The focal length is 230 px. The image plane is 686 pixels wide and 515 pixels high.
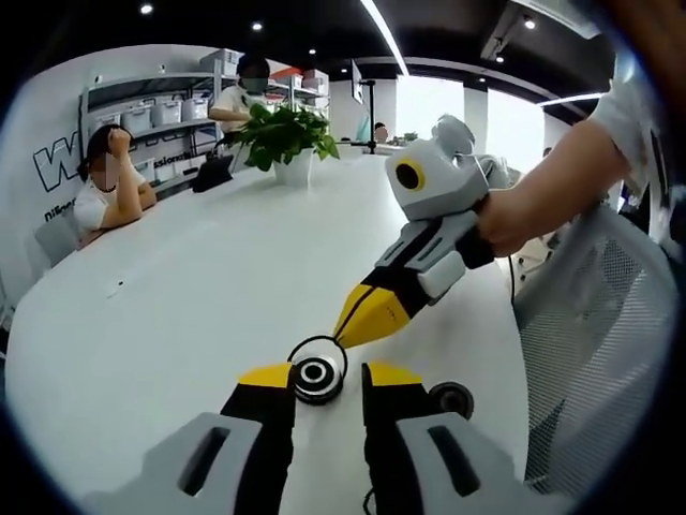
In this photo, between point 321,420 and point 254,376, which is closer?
point 254,376

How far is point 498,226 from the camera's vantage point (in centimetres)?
15.9

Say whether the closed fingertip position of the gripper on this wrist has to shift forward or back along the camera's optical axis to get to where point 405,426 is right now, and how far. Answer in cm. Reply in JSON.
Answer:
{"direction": "back", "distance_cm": 6.2}

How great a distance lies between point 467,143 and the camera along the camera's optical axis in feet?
0.457

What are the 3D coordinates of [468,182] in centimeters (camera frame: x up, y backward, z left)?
(5.7, -14.1, -9.6)

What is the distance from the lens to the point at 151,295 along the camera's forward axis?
24.8 centimetres

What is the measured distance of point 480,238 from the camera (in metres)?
0.158

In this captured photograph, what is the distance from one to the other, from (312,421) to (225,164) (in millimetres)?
1040

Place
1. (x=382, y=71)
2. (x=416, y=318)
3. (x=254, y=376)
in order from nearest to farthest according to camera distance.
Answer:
(x=254, y=376) < (x=416, y=318) < (x=382, y=71)

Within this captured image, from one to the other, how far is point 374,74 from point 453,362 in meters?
5.845

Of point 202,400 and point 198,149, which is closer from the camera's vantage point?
point 202,400

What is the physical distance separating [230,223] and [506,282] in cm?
53.9

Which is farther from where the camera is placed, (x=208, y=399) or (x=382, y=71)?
(x=382, y=71)

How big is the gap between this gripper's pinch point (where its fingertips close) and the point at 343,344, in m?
0.028

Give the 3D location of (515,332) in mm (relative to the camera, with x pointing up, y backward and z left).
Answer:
(-83, -196, -205)

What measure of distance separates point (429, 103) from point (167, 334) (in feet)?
18.320

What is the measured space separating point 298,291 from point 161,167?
234.1cm

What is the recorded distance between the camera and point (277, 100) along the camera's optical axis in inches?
111.85

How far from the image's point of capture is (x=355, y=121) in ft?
14.756

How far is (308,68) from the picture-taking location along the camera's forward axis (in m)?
3.352

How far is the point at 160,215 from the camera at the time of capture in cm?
57.8

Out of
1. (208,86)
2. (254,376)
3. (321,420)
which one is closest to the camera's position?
(254,376)

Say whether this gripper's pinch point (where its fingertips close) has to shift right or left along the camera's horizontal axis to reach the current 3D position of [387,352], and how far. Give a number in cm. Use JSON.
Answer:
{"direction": "right", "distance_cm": 4.1}

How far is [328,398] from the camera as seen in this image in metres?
0.147

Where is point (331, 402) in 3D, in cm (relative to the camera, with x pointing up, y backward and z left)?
(-11.0, -15.2, 0.6)

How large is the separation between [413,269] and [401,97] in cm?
553.8

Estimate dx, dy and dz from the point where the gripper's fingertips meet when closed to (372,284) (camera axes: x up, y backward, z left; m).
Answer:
(0.041, -0.050, -0.021)
